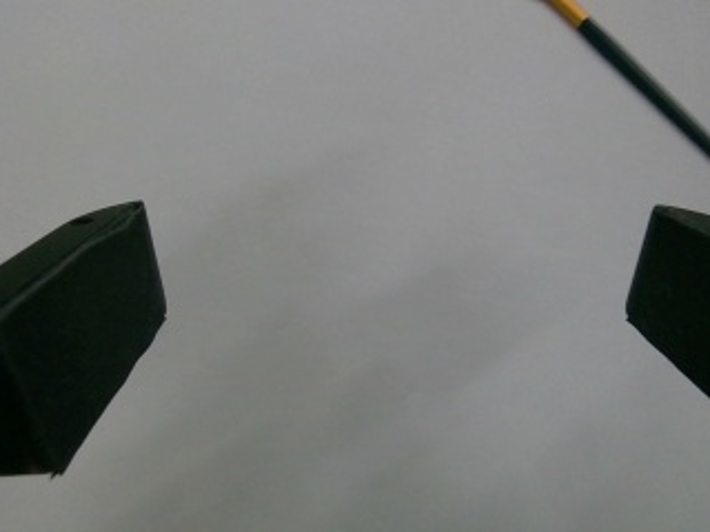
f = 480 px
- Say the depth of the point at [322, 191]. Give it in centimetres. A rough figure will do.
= 20
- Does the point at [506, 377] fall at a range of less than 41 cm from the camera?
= Yes.
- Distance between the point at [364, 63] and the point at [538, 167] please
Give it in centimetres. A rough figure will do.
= 10
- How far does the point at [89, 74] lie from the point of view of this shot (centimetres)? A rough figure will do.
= 23
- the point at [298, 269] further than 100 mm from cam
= Yes.
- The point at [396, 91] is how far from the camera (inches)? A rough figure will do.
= 9
